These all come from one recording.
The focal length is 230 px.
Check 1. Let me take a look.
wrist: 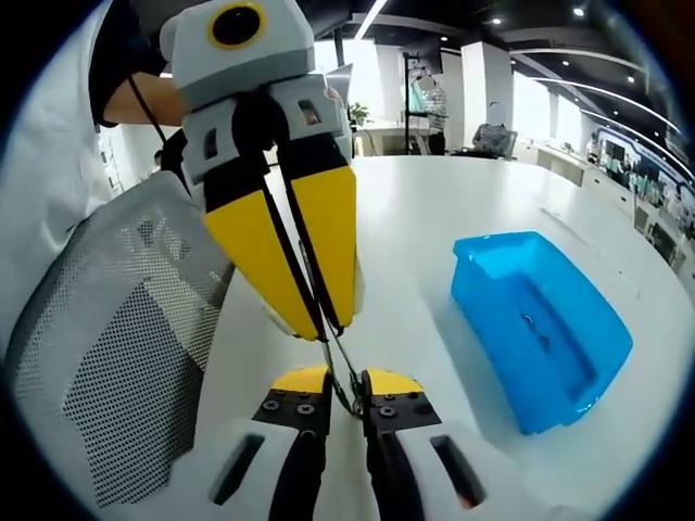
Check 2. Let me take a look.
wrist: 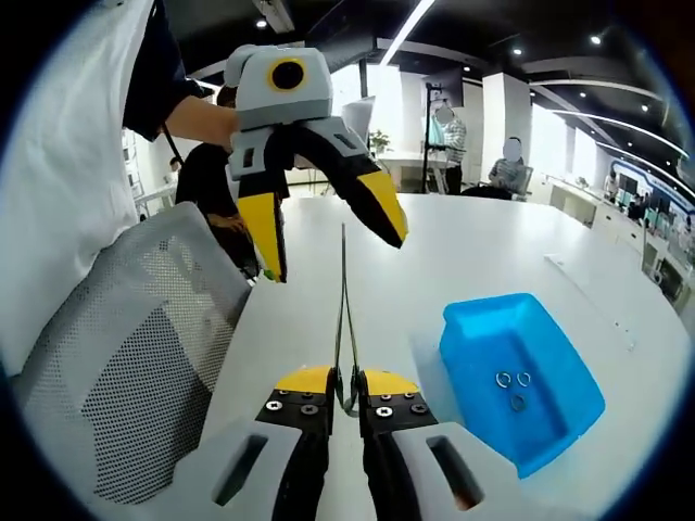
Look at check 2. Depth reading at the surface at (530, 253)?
38.1 cm
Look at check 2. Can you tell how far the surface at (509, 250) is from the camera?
39.4 cm
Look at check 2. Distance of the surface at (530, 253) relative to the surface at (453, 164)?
203.4 cm
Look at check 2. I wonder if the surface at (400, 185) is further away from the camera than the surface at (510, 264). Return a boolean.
True
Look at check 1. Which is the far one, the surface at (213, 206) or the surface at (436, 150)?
The surface at (436, 150)
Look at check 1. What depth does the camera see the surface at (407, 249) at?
26.6 cm
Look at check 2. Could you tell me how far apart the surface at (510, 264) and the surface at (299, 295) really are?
37.0 cm
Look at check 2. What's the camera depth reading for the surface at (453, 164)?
201.3 cm
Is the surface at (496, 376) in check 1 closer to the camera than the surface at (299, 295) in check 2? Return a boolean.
True
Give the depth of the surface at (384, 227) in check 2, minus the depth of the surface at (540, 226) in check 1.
-17.0 cm
